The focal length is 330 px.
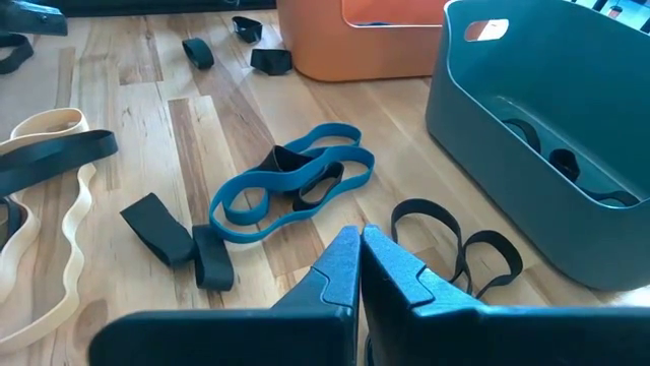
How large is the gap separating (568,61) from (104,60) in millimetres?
524

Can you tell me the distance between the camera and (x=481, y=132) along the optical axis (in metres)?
0.276

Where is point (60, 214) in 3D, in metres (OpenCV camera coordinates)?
(-0.198, 0.022, 0.239)

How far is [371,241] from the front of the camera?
0.090m

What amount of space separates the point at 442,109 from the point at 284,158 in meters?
0.163

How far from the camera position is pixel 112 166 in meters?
0.275

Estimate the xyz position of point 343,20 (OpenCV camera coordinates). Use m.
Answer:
(0.013, -0.165, 0.331)

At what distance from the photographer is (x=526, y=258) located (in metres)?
0.263

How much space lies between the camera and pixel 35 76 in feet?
1.123

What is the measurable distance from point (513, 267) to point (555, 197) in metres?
0.062

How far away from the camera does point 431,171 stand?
319 millimetres

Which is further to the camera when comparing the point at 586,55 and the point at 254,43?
the point at 254,43

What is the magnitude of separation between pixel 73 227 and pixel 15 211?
33mm

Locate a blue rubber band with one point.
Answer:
(289,188)

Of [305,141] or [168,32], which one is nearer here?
[305,141]

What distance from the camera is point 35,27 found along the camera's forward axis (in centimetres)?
26.1

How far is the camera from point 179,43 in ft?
1.400

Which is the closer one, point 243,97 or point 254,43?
point 243,97
